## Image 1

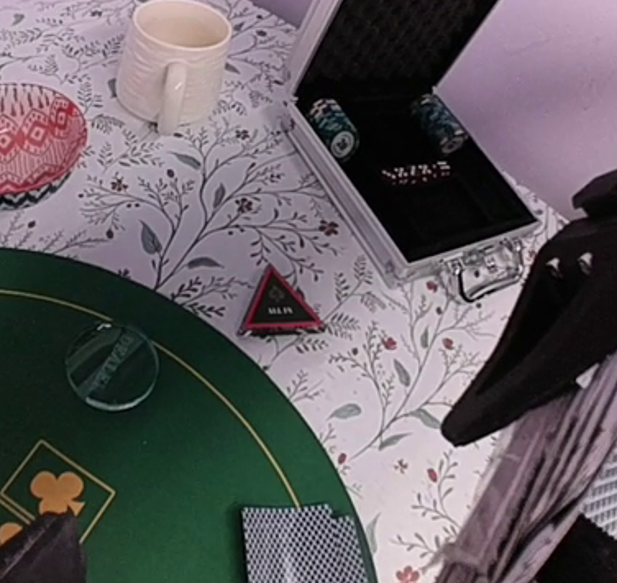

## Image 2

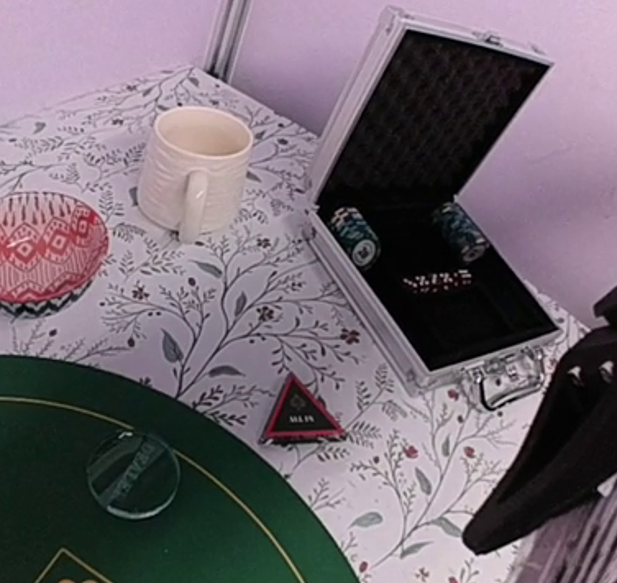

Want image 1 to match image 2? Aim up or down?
up
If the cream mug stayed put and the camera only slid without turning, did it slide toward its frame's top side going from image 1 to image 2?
yes
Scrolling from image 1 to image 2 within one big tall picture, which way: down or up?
up
